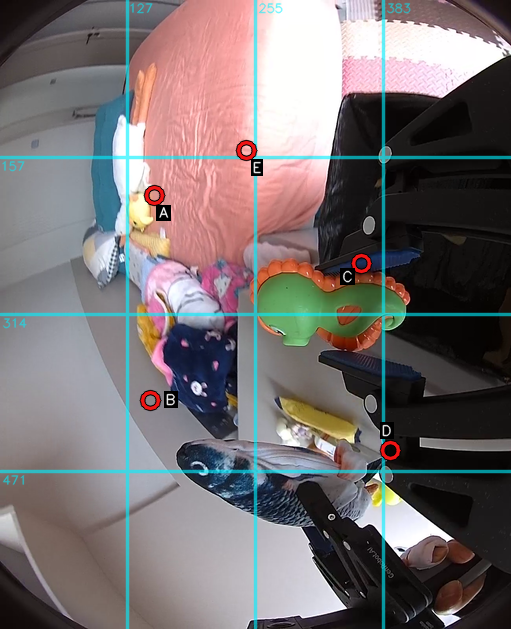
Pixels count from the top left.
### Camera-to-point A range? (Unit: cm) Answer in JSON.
{"estimate_cm": 105.6}

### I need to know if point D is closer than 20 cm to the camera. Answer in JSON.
{"estimate": true}

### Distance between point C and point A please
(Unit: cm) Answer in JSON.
{"estimate_cm": 129.1}

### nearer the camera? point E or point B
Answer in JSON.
{"estimate": "point E"}

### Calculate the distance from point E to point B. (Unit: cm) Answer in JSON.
{"estimate_cm": 86.7}

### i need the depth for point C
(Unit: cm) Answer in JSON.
{"estimate_cm": 8.8}

